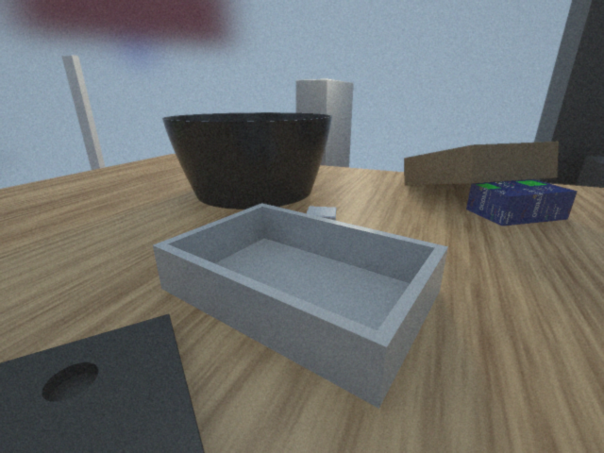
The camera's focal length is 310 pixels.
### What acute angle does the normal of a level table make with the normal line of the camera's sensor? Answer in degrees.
68

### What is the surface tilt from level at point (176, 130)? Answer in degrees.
81

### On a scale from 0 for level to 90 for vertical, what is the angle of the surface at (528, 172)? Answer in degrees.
75

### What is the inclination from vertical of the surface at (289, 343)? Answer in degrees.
0

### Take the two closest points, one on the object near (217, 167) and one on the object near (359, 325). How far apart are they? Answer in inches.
2.9

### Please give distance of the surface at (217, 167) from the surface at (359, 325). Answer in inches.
11.1

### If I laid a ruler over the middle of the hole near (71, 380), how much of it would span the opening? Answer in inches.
0.9

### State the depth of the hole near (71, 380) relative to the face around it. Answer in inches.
0.3

